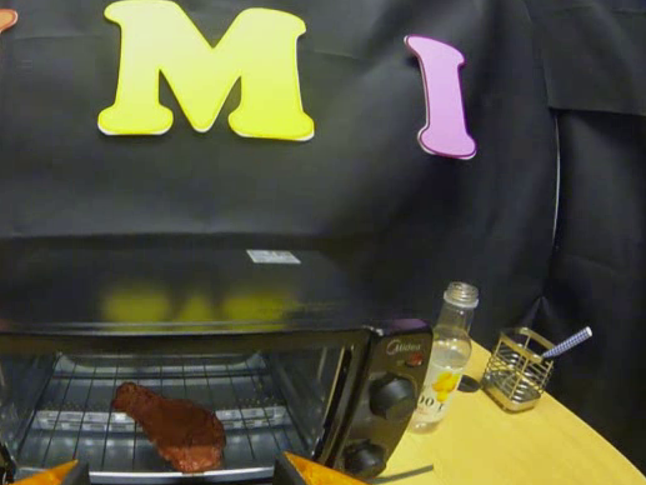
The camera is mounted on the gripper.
Find the distance between the oven near (180, 389) and pixel (63, 163). Answer in centimeters. -> approx. 38.0 cm
How far is pixel (487, 226) located from pixel (194, 383)? Answer in centimeters. -> approx. 68.5 cm
Which object has the greater depth, pixel (230, 335) or pixel (331, 484)? -> pixel (230, 335)
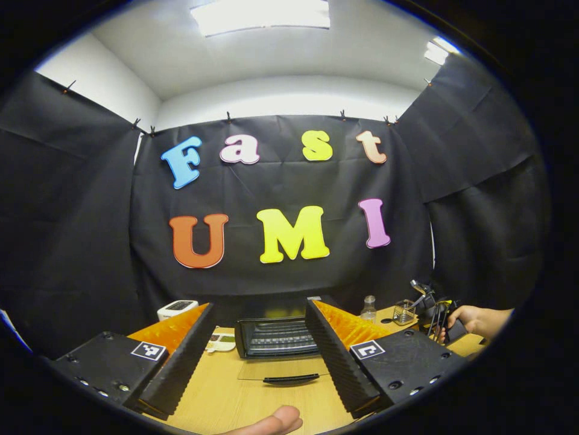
Find the distance between pixel (265, 194) and the black electric oven near (273, 335). Answer in centimeters. -> approx. 72.5 cm
How far is pixel (202, 132) located from pixel (143, 145)? Answer in centimeters. -> approx. 39.1 cm
Which object has the greater depth, pixel (301, 249) or the black electric oven near (273, 335)? -> pixel (301, 249)
